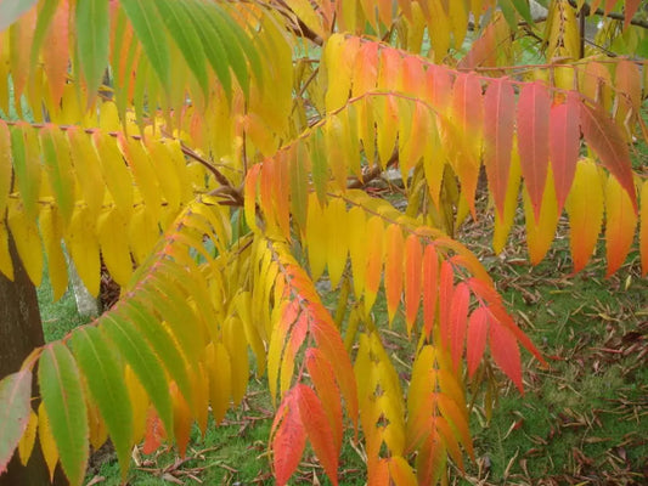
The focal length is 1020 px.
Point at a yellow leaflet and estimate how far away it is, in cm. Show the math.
Location: (585, 212)
Edge pixels: (578, 271), (589, 159)
Apparent size = √((589 - 578)² + (271 - 159)²) = 113 px
Physical size ≈ 8.4 cm
Depth = focal length × physical size / apparent size = 1020 × 8.4 / 113 = 75.8 cm
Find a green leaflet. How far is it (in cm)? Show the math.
Location: (106, 388)
Edge pixels: (85, 327), (124, 478)
Apparent size = √((124 - 85)² + (478 - 327)²) = 156 px
Physical size ≈ 9.9 cm
Depth = focal length × physical size / apparent size = 1020 × 9.9 / 156 = 64.7 cm
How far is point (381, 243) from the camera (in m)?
0.81
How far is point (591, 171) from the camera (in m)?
0.78
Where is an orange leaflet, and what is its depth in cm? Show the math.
Location: (468, 131)
Edge pixels: (467, 74), (473, 216)
Apparent size = √((473 - 467)² + (216 - 74)²) = 142 px
Physical size ≈ 10.7 cm
Depth = focal length × physical size / apparent size = 1020 × 10.7 / 142 = 76.9 cm
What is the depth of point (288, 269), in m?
0.78
